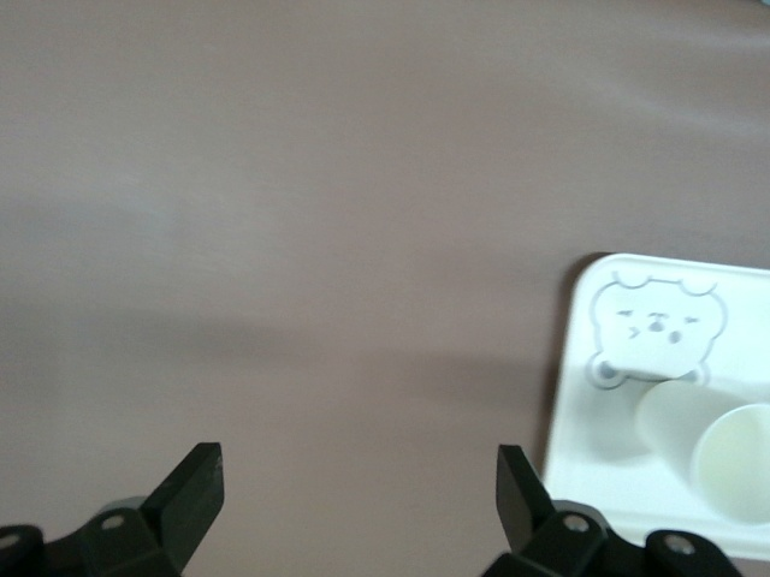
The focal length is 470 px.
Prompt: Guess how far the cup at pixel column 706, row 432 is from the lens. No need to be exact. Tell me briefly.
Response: Around 27 cm.

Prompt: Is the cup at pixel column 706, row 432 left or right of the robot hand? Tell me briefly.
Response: Easy: right.

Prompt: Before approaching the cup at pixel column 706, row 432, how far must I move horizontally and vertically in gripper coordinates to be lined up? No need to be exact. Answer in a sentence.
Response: The gripper should go 20 cm to the right and 3 cm down.

